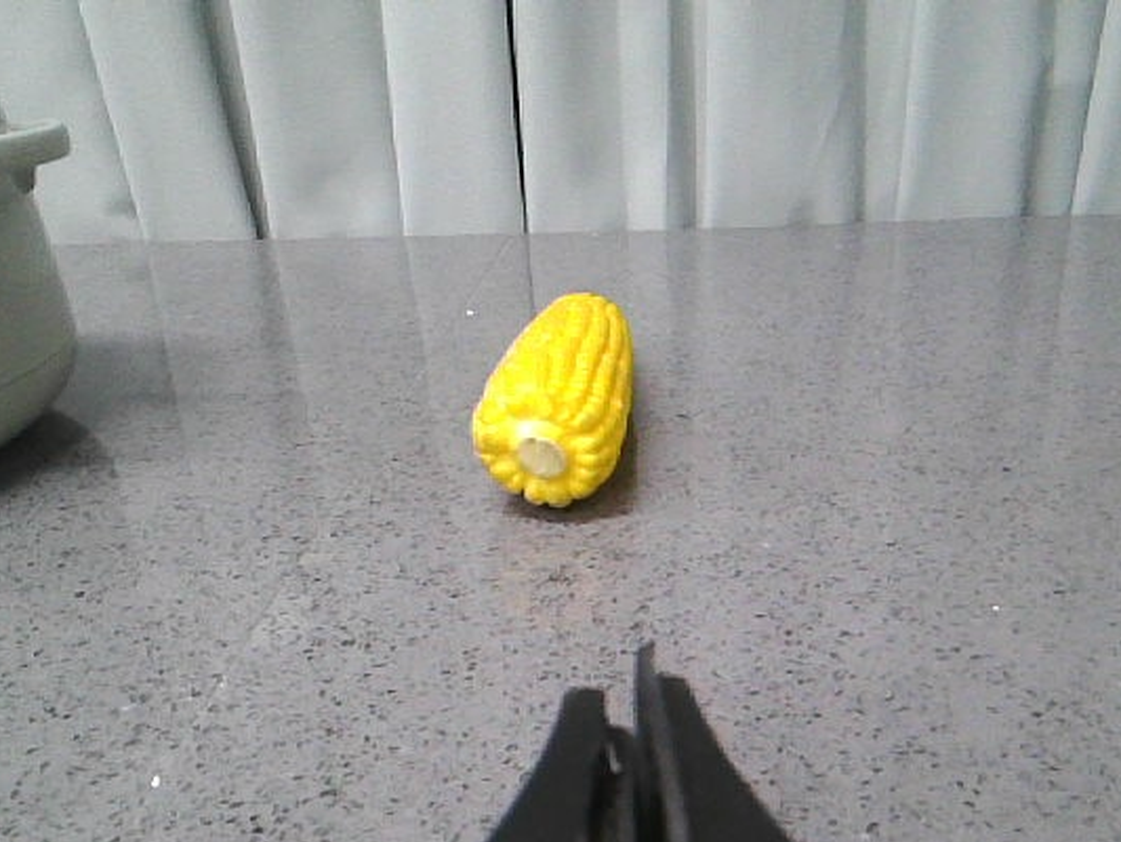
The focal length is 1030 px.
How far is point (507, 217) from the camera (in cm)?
75.9
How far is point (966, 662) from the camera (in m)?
0.270
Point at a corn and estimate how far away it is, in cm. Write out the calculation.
Pixel: (554, 411)
Edge pixels: (500, 366), (626, 429)
Size in the image = sqrt((626 - 500)^2 + (429 - 366)^2) = 141 px
Physical size: about 4.9 cm
Depth = focal length * physical size / size in the image = 1030 * 4.9 / 141 = 35.8 cm
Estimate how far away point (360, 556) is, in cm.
33.4
